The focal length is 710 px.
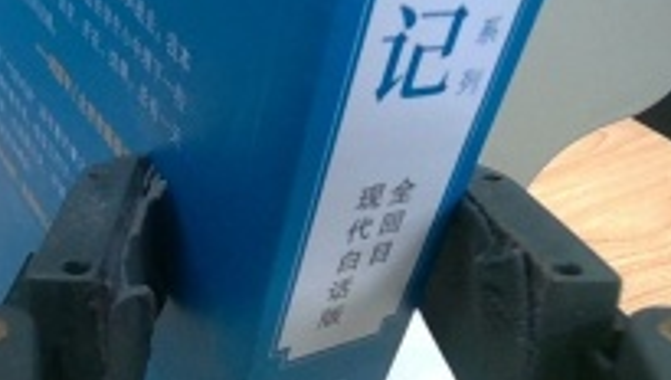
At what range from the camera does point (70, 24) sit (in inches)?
4.02

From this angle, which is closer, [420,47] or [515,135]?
[420,47]

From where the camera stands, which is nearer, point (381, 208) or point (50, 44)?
point (381, 208)

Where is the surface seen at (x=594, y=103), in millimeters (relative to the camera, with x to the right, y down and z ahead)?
(72, -25, 216)

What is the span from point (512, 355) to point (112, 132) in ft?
0.189

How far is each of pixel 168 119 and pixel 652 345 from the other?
0.055m

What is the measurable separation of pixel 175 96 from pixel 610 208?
1.140ft

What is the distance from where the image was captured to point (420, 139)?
75mm

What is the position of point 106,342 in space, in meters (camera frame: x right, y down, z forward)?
(-0.023, 0.015, 0.069)

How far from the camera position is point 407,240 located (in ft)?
0.277

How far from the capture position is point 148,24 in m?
0.082

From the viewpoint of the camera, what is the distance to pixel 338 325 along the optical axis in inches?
3.40

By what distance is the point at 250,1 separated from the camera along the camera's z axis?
0.068m

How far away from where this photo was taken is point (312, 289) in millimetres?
79

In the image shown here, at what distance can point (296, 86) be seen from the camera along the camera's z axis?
6.6cm

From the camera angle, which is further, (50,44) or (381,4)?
(50,44)

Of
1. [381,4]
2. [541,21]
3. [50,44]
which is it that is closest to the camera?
[381,4]

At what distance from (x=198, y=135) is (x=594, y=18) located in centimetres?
16.2

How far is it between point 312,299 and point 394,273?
0.012m

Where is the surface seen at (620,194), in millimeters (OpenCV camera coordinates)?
(147, 2, 404)

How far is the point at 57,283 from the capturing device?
6.7 cm

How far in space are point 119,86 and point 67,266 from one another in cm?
3.1

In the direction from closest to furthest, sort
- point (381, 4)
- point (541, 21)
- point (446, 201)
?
point (381, 4) → point (446, 201) → point (541, 21)
